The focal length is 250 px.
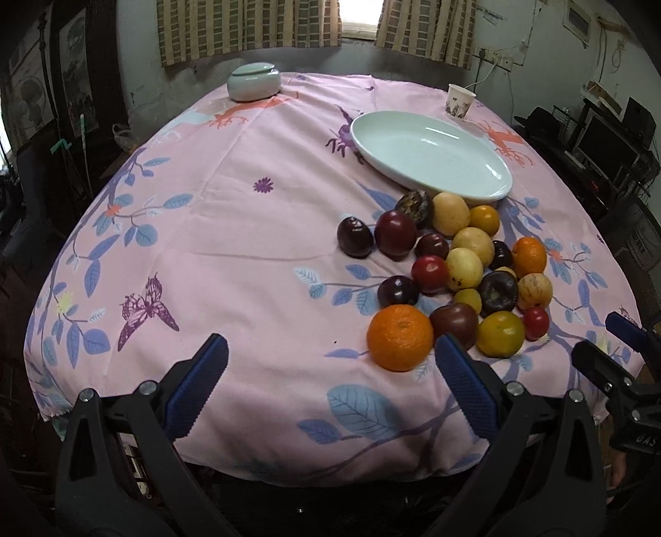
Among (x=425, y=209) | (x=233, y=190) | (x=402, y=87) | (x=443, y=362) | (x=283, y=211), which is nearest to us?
(x=443, y=362)

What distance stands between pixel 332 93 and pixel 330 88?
37 mm

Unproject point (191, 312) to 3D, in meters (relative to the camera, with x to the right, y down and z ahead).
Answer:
(-0.110, 0.040, 0.177)

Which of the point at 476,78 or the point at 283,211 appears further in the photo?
the point at 476,78

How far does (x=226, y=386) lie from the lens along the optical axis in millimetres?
140

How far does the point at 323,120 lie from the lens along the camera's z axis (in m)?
0.417

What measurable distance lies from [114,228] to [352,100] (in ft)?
1.778

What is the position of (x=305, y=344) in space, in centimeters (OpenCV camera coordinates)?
(-1.8, 5.8, 17.3)

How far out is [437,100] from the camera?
568mm

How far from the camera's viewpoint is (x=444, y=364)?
98 millimetres

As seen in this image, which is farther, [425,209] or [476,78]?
[476,78]

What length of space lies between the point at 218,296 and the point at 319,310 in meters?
0.084

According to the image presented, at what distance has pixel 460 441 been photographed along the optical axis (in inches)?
4.57

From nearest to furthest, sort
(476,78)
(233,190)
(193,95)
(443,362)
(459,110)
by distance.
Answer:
1. (443,362)
2. (233,190)
3. (459,110)
4. (476,78)
5. (193,95)

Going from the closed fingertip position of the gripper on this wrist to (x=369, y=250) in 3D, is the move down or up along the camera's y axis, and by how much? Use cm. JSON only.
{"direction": "up", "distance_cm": 4.5}

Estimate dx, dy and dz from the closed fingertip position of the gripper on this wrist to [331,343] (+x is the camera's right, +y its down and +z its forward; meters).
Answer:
(0.001, 0.024, 0.045)

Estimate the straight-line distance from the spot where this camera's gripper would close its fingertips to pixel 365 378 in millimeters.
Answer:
49

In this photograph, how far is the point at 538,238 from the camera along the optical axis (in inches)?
10.19

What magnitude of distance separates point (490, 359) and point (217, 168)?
1.227 feet

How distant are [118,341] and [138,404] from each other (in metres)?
0.147

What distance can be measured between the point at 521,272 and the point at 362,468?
0.227 meters

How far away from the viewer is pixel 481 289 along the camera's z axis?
0.626 feet

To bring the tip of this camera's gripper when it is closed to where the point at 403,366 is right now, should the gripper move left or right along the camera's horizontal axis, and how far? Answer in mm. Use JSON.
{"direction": "right", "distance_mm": 47}

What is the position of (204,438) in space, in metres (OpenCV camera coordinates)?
(-0.079, 0.110, 0.116)

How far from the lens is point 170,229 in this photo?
0.235 meters

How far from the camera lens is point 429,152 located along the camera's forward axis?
0.354 m

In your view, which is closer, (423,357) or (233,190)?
(423,357)
